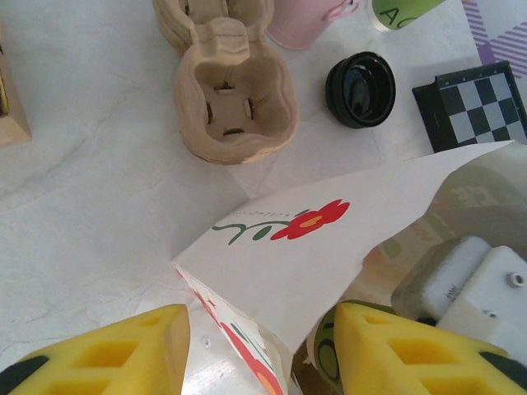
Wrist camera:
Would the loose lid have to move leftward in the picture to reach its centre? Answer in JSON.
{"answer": "yes"}

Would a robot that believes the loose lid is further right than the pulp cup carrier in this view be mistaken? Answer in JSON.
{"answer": "no"}

